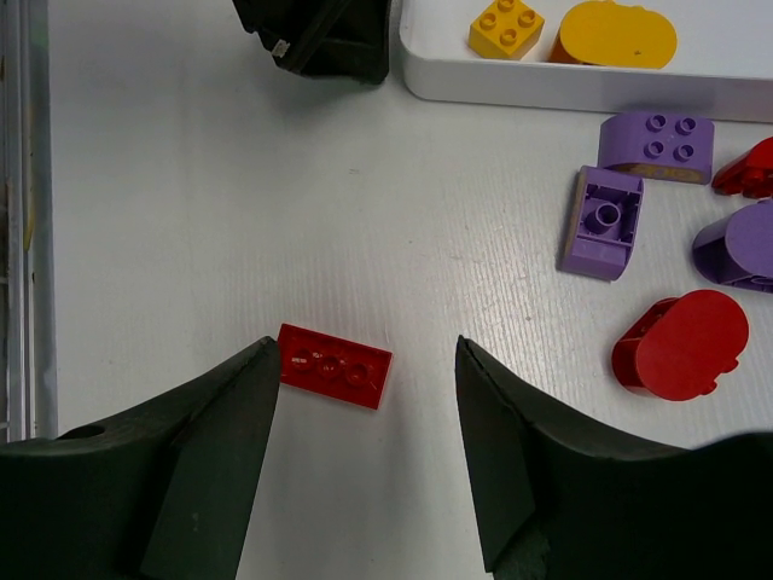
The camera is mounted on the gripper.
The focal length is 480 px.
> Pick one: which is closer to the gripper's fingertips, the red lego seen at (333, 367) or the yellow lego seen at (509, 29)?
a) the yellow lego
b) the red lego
b
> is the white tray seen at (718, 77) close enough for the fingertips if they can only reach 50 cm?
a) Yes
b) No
a
